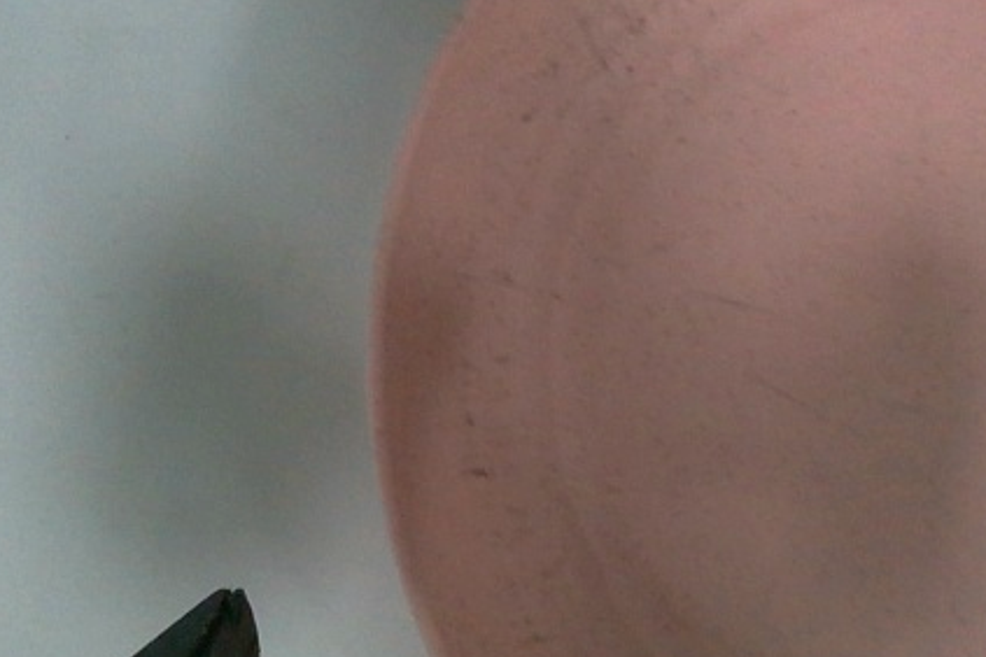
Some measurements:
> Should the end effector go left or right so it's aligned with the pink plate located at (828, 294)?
right
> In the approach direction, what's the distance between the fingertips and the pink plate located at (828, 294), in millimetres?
82 mm
